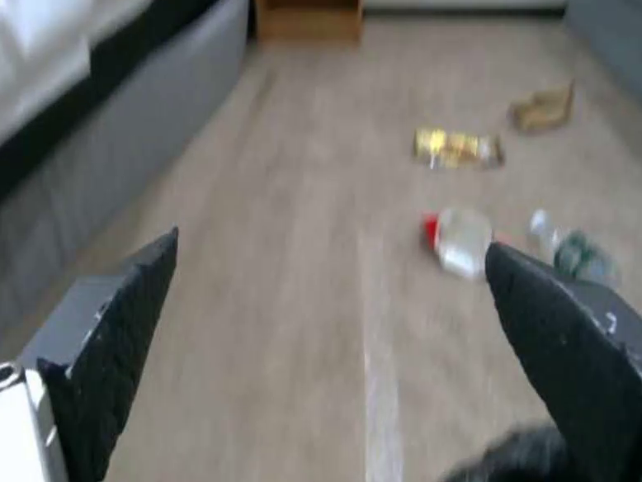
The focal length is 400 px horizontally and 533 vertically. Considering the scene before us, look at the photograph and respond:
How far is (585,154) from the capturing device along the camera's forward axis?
1007mm

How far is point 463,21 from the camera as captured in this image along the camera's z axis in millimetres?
1719

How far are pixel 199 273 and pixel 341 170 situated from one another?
0.395 m

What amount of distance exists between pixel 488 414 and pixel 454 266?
230mm

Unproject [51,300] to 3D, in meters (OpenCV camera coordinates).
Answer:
(-0.472, 0.077, 0.675)

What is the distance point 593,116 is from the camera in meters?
1.138

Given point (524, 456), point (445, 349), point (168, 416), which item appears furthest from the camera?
point (445, 349)

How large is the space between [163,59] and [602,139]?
1.083 m

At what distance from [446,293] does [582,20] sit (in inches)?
50.48

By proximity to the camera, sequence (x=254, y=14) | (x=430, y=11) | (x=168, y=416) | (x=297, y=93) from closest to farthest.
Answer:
(x=168, y=416) < (x=297, y=93) < (x=254, y=14) < (x=430, y=11)

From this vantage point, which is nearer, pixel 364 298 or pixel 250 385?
pixel 250 385

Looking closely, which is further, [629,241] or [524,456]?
[629,241]

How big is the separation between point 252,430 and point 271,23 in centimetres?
131.0

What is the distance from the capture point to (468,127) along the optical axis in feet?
3.618

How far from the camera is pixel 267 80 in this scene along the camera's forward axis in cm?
132.3

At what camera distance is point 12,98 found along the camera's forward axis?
466mm

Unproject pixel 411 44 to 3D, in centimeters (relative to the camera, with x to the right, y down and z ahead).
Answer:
(33.5, -54.8, 153.5)

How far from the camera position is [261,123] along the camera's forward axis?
1117 millimetres

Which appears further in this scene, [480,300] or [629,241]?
[629,241]

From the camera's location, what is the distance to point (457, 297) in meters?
0.692

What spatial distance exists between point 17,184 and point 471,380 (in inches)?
26.95

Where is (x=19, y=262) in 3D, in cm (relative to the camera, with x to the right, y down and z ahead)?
(-48.7, 2.6, 62.0)

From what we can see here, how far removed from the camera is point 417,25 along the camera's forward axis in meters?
1.684
